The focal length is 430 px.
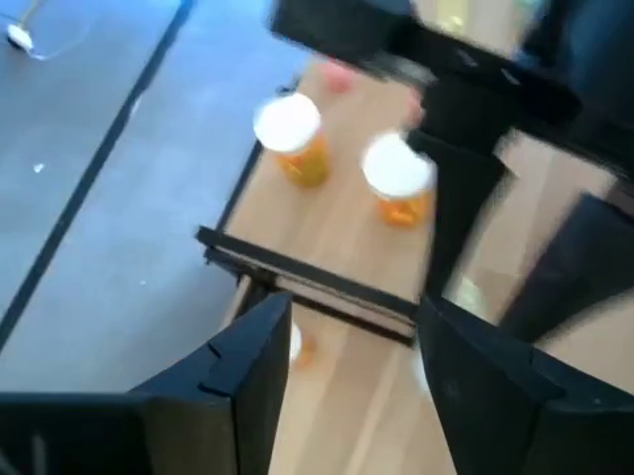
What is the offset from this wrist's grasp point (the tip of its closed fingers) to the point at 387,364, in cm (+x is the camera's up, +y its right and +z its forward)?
(-10.8, 6.1, 32.1)

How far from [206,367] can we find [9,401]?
0.034m

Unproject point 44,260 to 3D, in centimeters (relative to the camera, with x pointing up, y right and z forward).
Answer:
(-8.6, -100.7, 156.7)

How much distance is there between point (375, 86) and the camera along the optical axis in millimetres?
383

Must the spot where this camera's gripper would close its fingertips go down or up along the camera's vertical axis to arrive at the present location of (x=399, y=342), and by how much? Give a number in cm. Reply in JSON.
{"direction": "down", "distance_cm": 8.7}

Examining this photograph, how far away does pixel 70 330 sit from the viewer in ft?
4.692

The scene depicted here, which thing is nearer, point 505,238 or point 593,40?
point 593,40

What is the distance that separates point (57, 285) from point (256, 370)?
1.713 metres

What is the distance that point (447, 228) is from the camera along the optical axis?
0.478 ft

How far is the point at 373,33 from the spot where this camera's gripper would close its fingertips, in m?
0.080

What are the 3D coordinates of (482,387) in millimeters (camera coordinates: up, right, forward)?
(-26, 28, 72)

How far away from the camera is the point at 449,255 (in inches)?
5.85

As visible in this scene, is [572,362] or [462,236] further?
[572,362]

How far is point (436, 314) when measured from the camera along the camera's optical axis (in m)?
0.092

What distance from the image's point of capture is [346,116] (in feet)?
1.245

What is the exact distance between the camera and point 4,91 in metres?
1.988

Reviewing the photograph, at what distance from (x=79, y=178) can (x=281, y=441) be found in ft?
5.257

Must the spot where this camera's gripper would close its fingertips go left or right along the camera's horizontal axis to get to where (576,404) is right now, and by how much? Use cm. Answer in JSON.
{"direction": "right", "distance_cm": 2.4}

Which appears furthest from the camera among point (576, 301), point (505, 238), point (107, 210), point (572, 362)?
point (107, 210)

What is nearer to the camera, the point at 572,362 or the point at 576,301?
the point at 576,301

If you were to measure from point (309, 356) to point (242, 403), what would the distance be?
397 mm

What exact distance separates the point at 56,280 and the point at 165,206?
1.551 ft

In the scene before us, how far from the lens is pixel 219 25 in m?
1.845

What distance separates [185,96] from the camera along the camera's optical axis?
1.723 metres

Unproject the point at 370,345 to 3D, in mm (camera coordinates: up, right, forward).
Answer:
(-111, 55, 440)

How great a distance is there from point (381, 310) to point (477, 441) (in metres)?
0.220

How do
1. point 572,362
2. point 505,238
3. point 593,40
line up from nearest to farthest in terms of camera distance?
point 593,40 → point 572,362 → point 505,238
